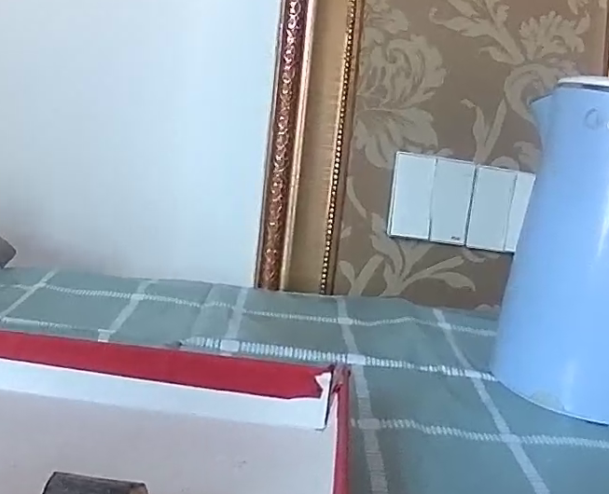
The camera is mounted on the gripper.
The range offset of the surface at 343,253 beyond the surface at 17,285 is 15.9 cm.
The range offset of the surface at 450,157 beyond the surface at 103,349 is 36.3 cm.
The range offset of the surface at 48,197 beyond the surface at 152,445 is 48.0 cm.
